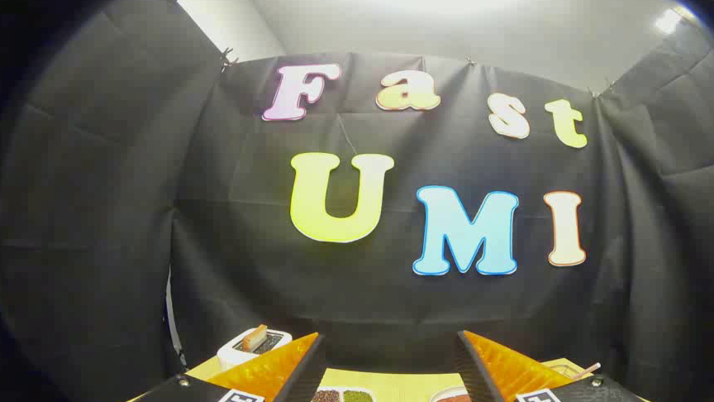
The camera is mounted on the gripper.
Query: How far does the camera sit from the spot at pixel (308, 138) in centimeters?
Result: Roughly 88.0 centimeters
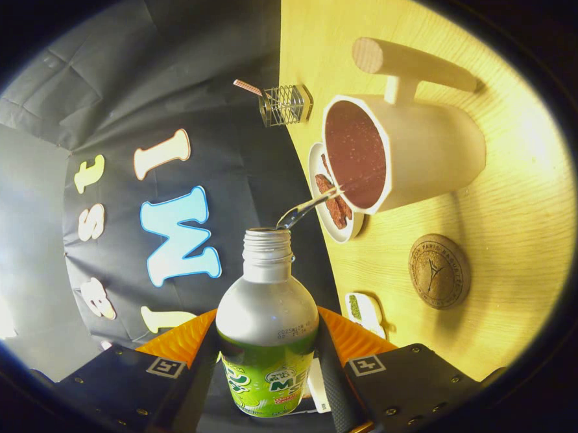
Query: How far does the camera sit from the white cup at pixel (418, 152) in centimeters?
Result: Roughly 8.2 centimeters
